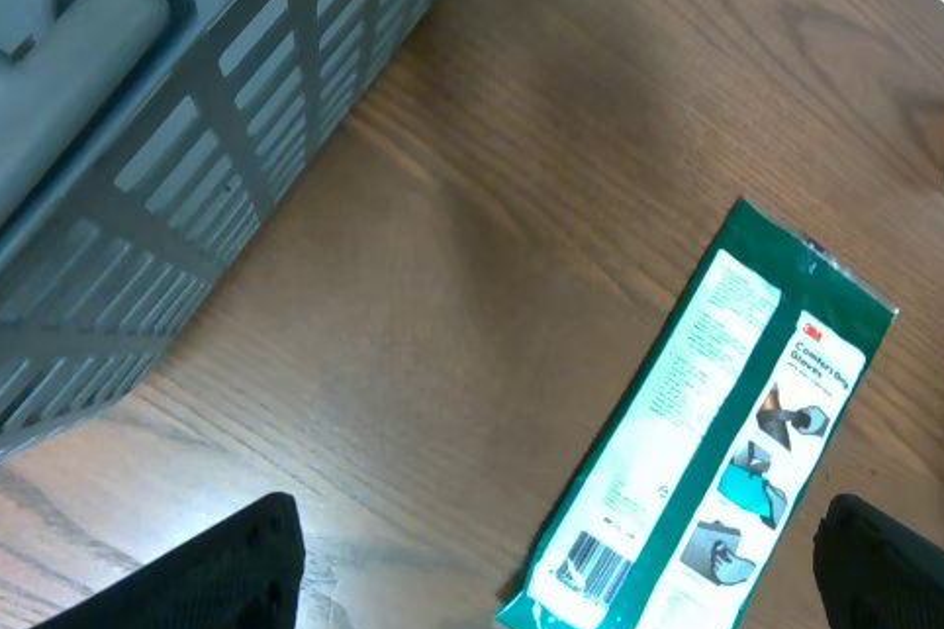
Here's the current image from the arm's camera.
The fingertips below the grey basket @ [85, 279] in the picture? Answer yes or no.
Yes.

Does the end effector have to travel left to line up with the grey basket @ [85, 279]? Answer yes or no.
Yes.

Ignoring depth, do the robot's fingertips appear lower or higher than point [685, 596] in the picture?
The robot's fingertips are higher in the picture.

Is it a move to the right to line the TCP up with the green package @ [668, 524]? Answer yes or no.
Yes.

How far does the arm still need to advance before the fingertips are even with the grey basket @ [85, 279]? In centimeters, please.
About 7.0 centimetres along the axis.

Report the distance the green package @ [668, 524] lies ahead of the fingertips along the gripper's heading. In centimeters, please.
Around 20.9 centimetres forward.

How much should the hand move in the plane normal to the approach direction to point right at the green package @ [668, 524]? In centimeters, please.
Go 6.3 centimetres right and 21.0 centimetres down.

